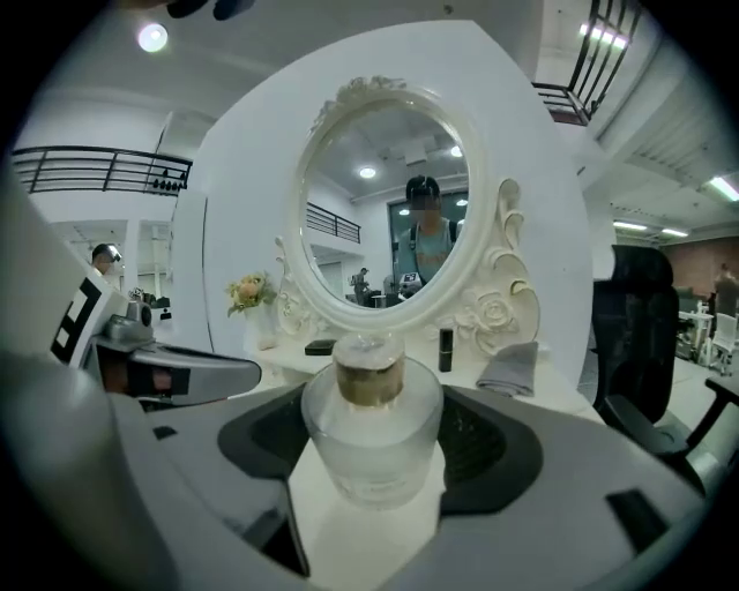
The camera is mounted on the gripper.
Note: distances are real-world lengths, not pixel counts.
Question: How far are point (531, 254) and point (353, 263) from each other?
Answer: ~37.5 cm.

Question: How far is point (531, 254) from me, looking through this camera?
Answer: ~22.4 cm.

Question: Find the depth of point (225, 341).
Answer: ~93.0 cm.

